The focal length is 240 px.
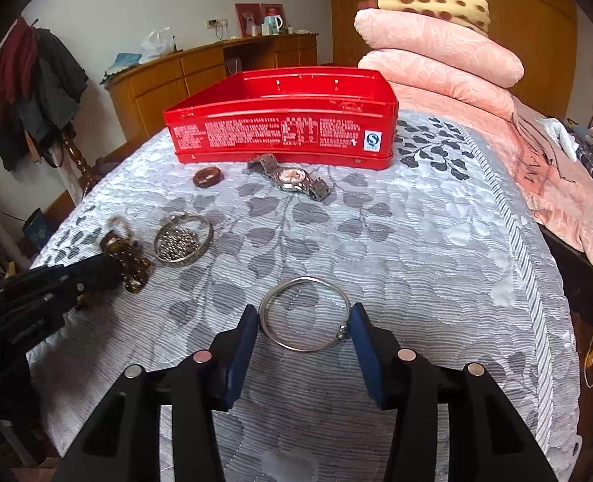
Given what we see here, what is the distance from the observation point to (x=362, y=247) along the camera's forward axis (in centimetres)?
16.0

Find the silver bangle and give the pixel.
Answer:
[304,314]

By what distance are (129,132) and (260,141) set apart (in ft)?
5.887

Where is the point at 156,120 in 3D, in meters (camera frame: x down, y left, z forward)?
(-0.789, 0.920, 1.263)

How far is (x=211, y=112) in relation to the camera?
208mm

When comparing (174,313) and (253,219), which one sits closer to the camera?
(174,313)

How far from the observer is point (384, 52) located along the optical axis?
26.94 inches

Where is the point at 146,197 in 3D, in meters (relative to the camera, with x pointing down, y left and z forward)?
(-0.048, 0.163, 0.225)

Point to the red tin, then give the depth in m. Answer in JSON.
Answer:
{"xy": [282, 115], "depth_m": 0.201}

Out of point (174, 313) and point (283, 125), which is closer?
point (174, 313)

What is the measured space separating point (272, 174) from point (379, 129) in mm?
106

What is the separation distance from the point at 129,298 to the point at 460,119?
2.707 feet

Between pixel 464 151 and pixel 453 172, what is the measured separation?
3.12 inches

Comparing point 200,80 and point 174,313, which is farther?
point 200,80

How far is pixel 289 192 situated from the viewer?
8.16 inches

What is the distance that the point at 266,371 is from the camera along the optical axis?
0.110 meters

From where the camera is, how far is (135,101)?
107.5cm

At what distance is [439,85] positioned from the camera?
63.5 cm

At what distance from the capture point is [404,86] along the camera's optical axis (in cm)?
69.9
